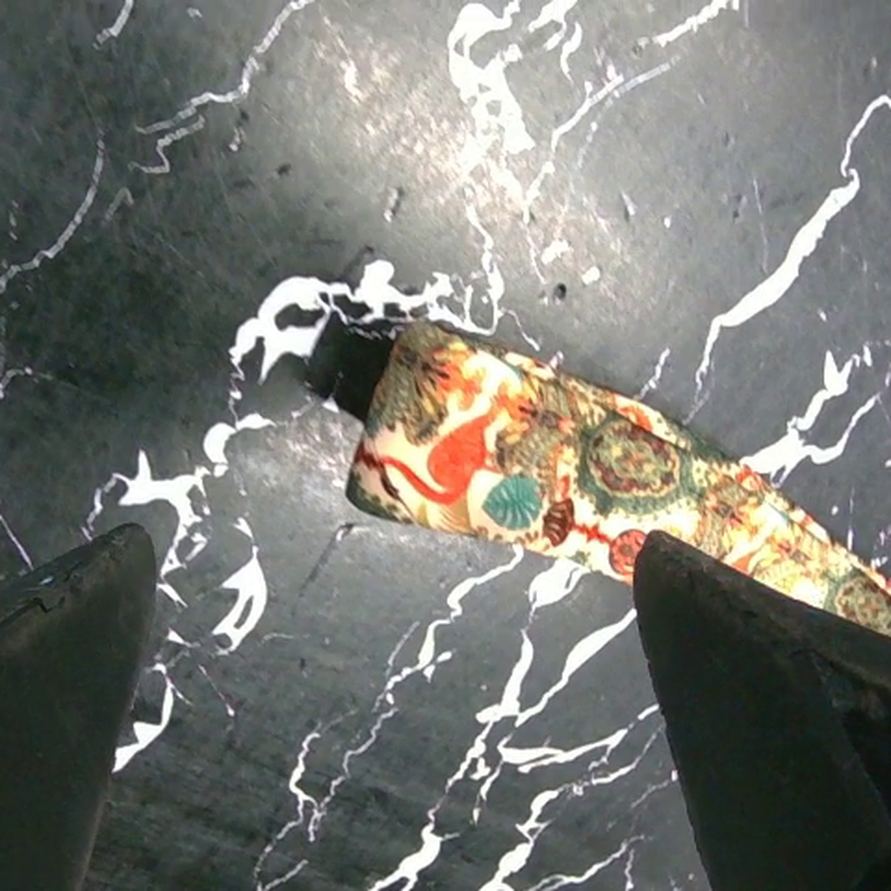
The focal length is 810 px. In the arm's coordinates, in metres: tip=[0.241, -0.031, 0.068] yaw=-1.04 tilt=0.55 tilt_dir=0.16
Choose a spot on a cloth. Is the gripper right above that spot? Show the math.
Cloth: pixel (515, 455)
Going straight down, the gripper lands at: (376, 512)
Error right in the picture ≈ 0.029 m
Error up in the picture ≈ 0.011 m
Picture right, in the arm's axes = (cos(yaw), sin(yaw)) = (cos(-1.04), sin(-1.04)) = (0.506, -0.862)
Picture up, in the arm's axes = (-sin(yaw), cos(yaw)) = (0.862, 0.506)
Move = error right × picture right + error up × picture up = 0.029 × (0.506, -0.862) + 0.011 × (0.862, 0.506) = (0.024, -0.019) m
New position = tip + move = (0.241, -0.031) + (0.024, -0.019) = (0.265, -0.050) m
Length of the move = √(0.024² + (-0.019)²) = 0.031 m
Lined up (within 0.02 m)? 0.031 ≥ 0.02, so no
